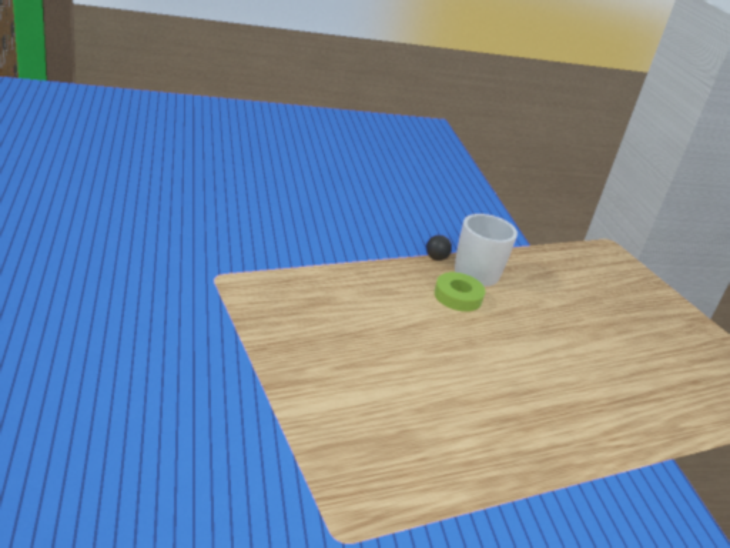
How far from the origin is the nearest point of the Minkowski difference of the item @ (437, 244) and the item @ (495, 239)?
9mm

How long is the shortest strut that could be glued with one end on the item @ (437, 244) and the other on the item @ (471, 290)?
44mm

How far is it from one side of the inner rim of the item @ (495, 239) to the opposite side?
69mm

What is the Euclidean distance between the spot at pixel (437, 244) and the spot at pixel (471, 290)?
95mm

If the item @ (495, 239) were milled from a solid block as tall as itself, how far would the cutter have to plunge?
71mm

